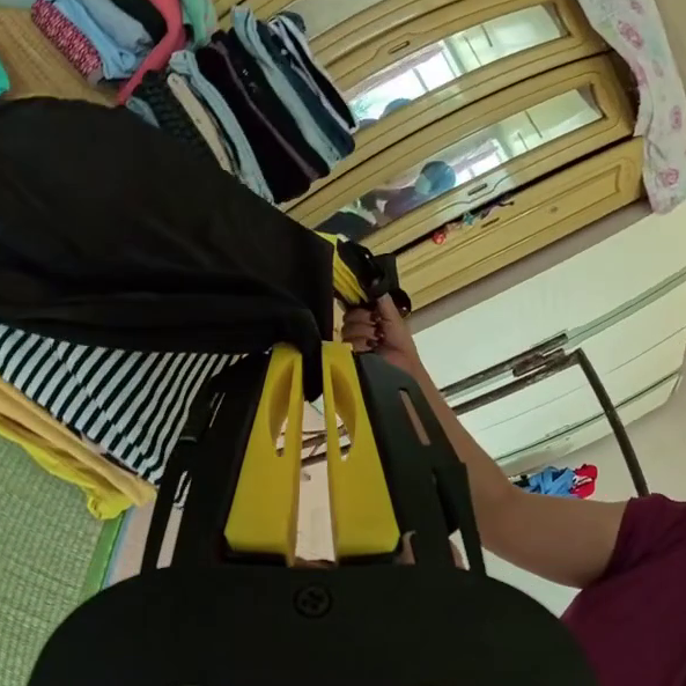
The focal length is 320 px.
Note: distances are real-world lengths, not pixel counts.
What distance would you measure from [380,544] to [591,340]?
9.938ft

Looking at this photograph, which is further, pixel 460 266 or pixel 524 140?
pixel 460 266

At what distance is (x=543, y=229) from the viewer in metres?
1.904

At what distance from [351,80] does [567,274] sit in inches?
71.65

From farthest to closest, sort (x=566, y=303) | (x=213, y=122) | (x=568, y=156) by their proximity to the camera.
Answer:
(x=566, y=303), (x=568, y=156), (x=213, y=122)

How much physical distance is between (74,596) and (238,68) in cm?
133.1

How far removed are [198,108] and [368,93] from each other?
1.113 meters

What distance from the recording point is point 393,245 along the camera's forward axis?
2107 mm

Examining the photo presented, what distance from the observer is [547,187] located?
172.7cm

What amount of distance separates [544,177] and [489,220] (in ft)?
1.538

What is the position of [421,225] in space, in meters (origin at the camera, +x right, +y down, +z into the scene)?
(0.512, -0.757, 2.000)

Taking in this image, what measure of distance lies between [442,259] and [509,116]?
3.374 feet

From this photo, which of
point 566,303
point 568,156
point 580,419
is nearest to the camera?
point 568,156

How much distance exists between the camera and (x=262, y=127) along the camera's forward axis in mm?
902

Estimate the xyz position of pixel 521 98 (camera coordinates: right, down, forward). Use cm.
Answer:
(107.8, -143.4, 145.4)

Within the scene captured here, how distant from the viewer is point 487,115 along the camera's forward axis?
1.539 meters

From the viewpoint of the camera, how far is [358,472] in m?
0.077

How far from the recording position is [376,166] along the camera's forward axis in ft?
5.799

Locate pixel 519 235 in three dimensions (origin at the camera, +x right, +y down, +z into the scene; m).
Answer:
(1.190, -0.720, 1.953)

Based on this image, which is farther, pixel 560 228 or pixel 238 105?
pixel 560 228

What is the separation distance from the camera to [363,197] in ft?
6.422

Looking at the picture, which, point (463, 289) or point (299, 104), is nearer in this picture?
point (299, 104)

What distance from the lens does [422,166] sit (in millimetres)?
1783
